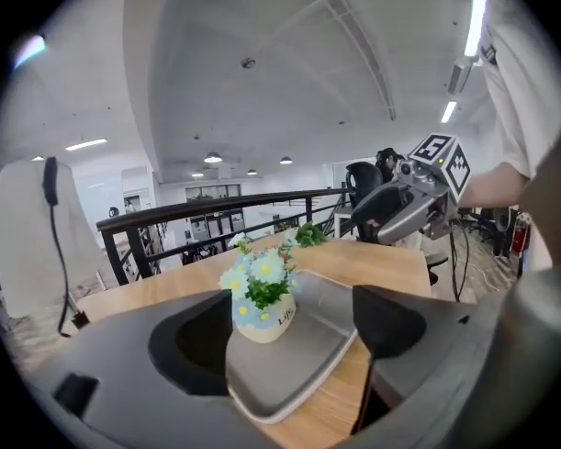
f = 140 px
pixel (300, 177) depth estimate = 643 centimeters
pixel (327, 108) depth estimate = 324 centimeters
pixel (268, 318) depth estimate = 19 centimeters
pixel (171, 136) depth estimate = 325 centimeters
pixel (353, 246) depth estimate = 58 centimeters
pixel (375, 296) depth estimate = 6 centimeters
